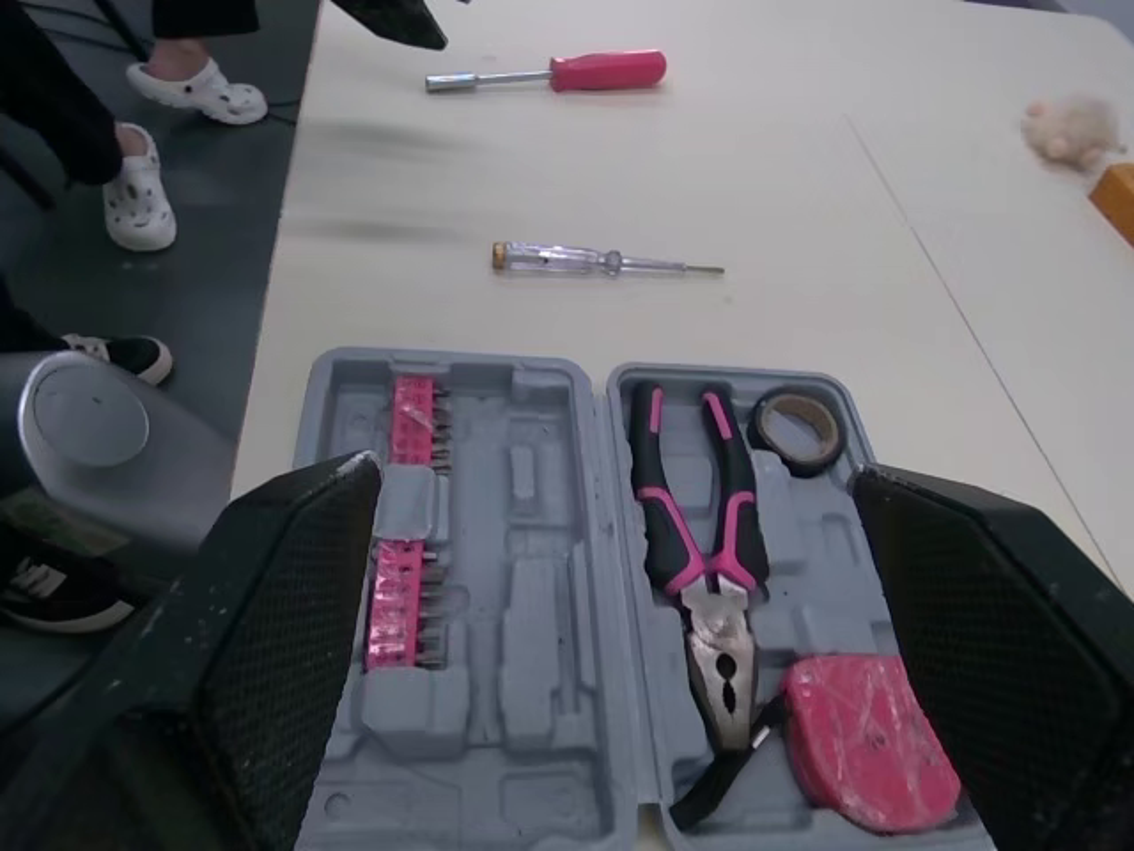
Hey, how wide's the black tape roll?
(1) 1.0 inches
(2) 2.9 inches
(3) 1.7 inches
3
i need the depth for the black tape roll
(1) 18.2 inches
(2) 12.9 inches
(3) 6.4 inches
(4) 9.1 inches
2
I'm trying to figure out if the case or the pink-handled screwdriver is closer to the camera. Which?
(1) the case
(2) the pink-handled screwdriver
1
